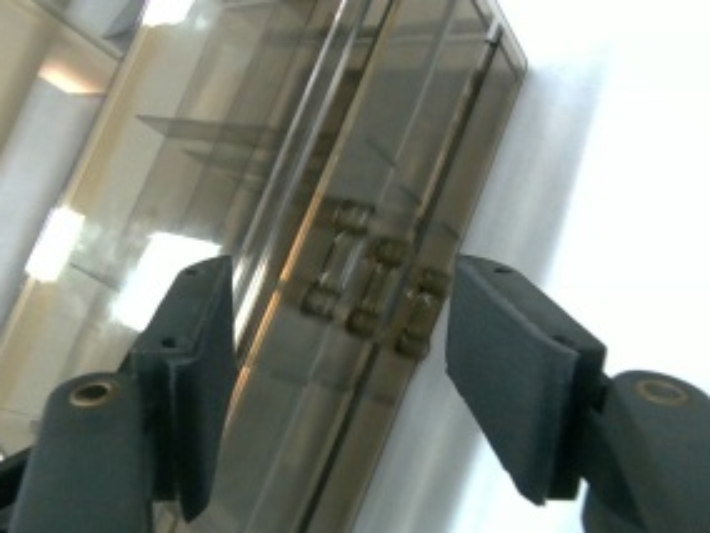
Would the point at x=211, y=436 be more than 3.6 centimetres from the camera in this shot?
Yes.
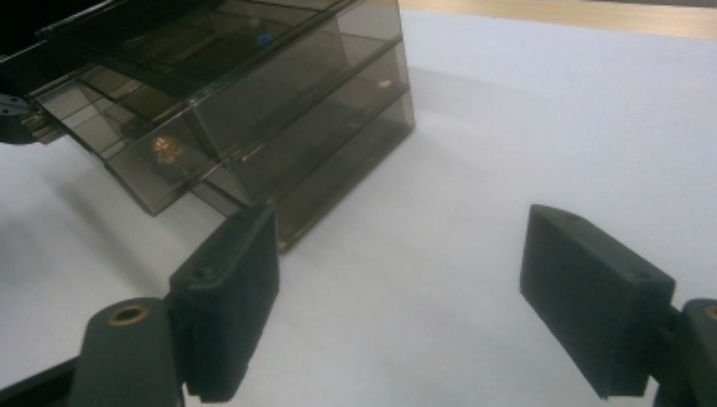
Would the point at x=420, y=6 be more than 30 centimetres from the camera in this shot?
Yes.
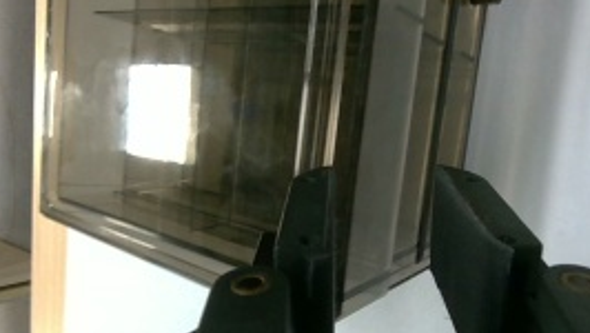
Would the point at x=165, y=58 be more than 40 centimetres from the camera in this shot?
No.
